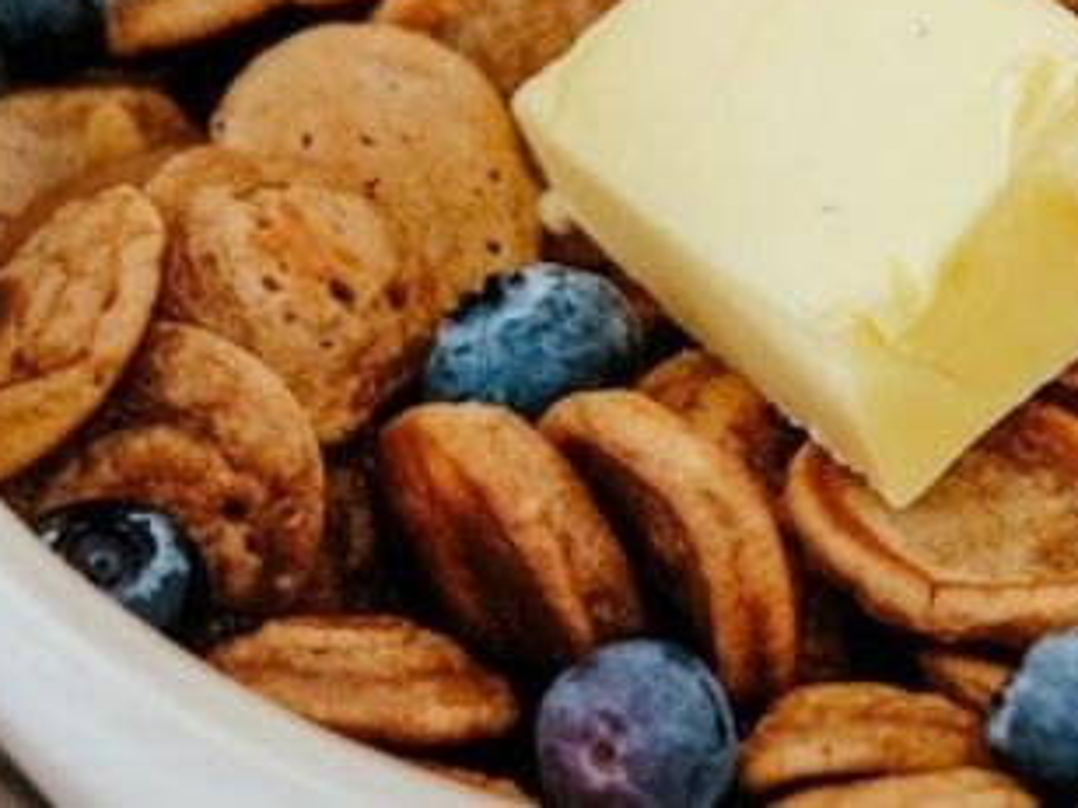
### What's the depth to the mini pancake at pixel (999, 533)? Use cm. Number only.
33.0

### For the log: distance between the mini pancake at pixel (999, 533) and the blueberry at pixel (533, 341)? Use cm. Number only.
3.3

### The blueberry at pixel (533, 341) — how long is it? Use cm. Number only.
1.4

